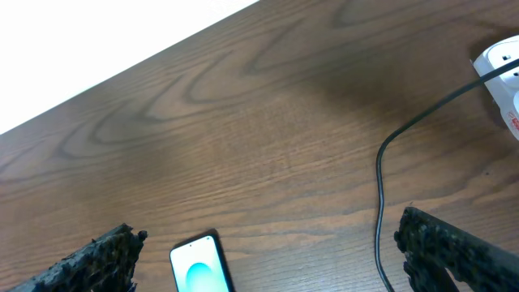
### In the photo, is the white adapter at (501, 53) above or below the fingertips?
The white adapter at (501, 53) appears above the fingertips in the photo.

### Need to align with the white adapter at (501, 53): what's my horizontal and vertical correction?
9.3 in to the right and 1.8 in up, then it's aligned.

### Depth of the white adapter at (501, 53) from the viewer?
The camera is 10.0 in from the white adapter at (501, 53).

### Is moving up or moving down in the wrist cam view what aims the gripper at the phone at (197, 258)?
Down from the camera's view.

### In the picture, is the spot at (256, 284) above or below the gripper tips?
In the picture, the spot at (256, 284) is below the gripper tips.

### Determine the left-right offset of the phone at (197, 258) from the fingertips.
Around 3.1 in to the left.

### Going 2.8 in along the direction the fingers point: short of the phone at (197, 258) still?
yes

